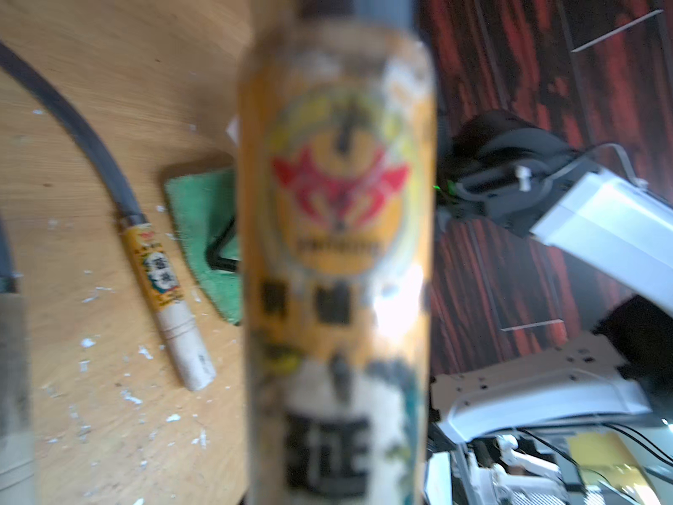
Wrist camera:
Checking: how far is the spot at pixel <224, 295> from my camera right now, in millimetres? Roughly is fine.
around 264 millimetres
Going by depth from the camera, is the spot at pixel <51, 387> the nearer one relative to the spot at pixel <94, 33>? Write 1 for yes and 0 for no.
1
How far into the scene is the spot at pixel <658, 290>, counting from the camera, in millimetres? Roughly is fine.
around 218 millimetres
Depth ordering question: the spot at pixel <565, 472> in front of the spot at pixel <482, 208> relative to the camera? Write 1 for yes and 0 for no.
0
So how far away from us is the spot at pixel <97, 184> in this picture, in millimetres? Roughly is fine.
around 205 millimetres
